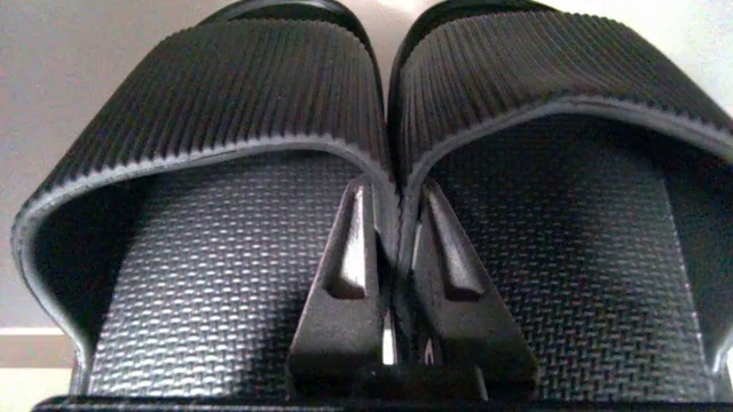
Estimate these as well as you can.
<question>Kindly provide the distance between pixel (582, 180) and pixel (533, 168). [centimetres]</question>
<answer>Around 3 cm</answer>
<question>i need the depth for pixel (566, 157)
[centimetres]</question>
<answer>Around 21 cm</answer>
<question>What is the distance between the camera and pixel (487, 195) (centimetres)?</question>
<answer>Around 20 cm</answer>
<question>distance camera pixel (478, 211)
[centimetres]</question>
<answer>Around 20 cm</answer>
<question>More than 40 cm between the camera and pixel (582, 180)?</question>
<answer>No</answer>
